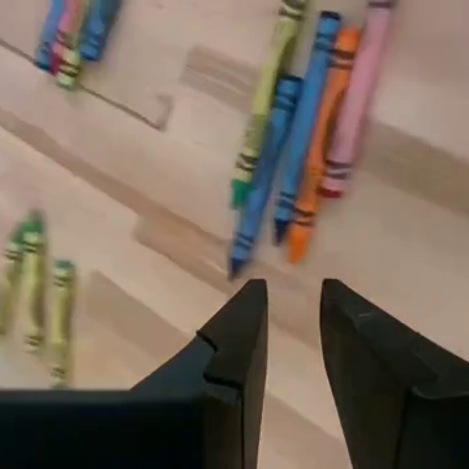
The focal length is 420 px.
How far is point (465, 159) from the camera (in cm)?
14.6
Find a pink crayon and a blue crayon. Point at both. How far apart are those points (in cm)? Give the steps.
Pink crayon: at (340, 158), depth ≈ 15.9 cm
Blue crayon: at (288, 85), depth ≈ 16.3 cm
Offset across the image ≈ 3.5 cm
Depth offset = 16.3 − 15.9 = 0.4 cm
Total distance = √(offset across the image² + depth offset²) = √(3.5² + 0.4²) = 3.5 cm
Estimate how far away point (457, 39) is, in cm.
14.0
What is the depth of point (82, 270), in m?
0.24
